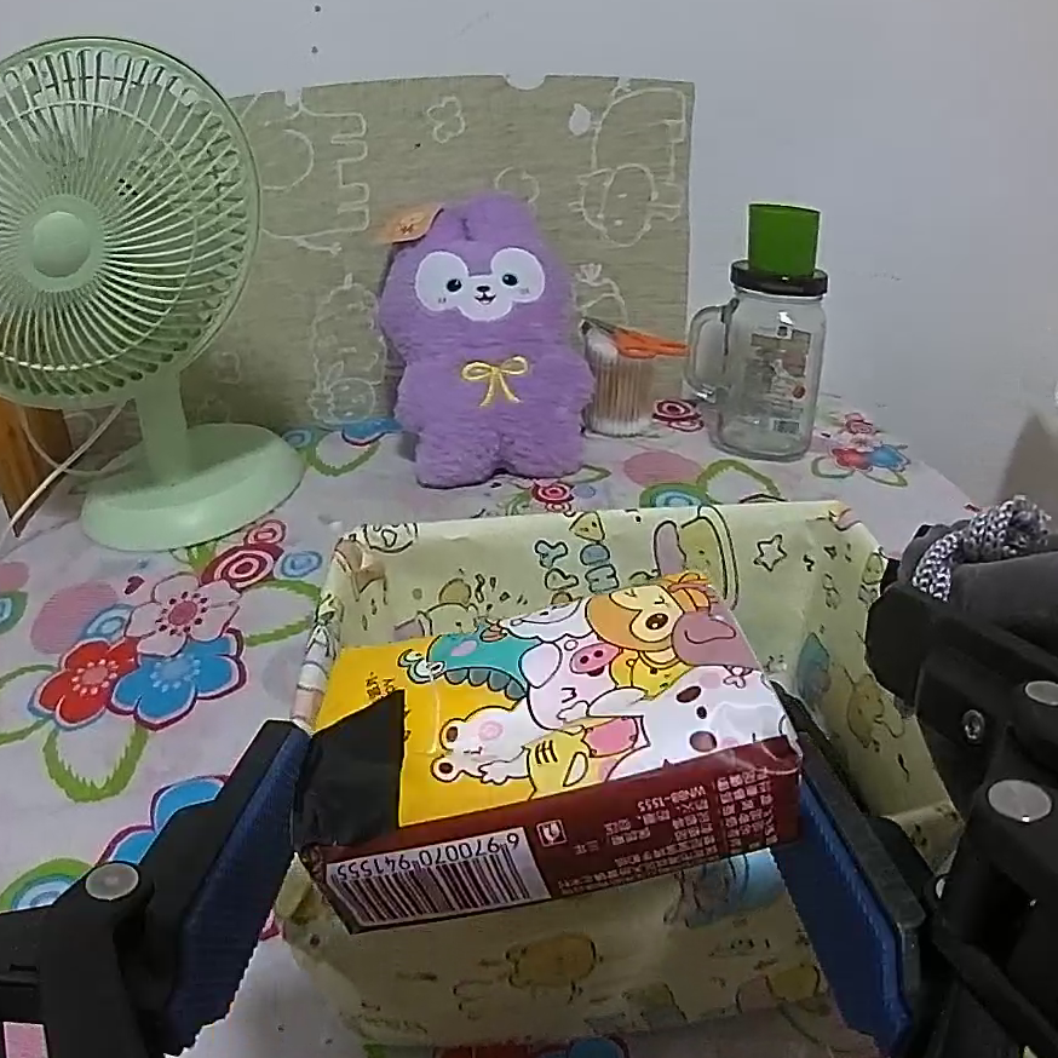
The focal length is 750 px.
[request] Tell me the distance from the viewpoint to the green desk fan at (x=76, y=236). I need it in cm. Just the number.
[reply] 30.2
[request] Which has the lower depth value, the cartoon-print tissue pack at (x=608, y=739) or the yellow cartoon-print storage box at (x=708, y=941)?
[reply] cartoon-print tissue pack
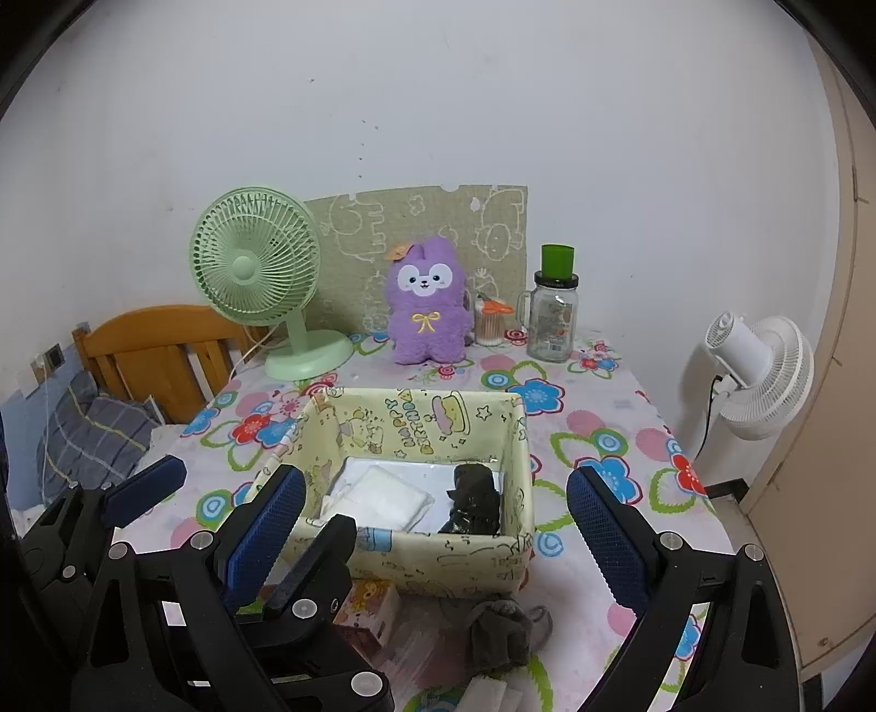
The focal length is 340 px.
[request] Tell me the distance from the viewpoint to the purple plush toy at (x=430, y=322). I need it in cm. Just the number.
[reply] 52.8
